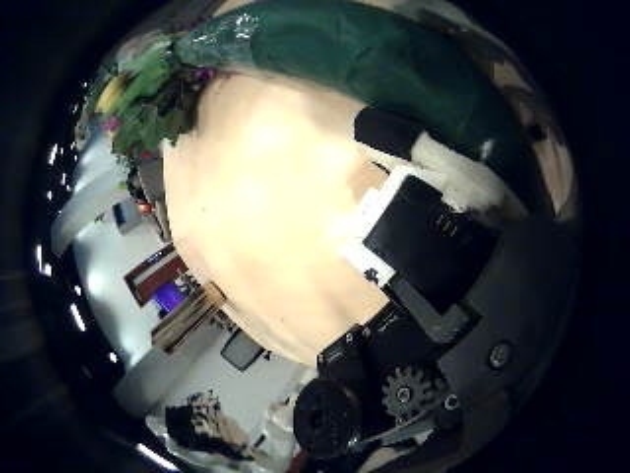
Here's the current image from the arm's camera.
**Which one's nearer, pixel (310, 140) or pixel (306, 337)? Return JSON.**
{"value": "pixel (310, 140)"}

**Pixel (278, 316) or pixel (349, 162), which one's closer? Return JSON.**
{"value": "pixel (349, 162)"}

**Which is nearer to us in this shot, pixel (199, 203) or pixel (329, 278)? Return JSON.**
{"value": "pixel (329, 278)"}

**Work out how far pixel (310, 140) is from pixel (199, 203). (in mm) No need to be exact. Return JSON.**
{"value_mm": 252}

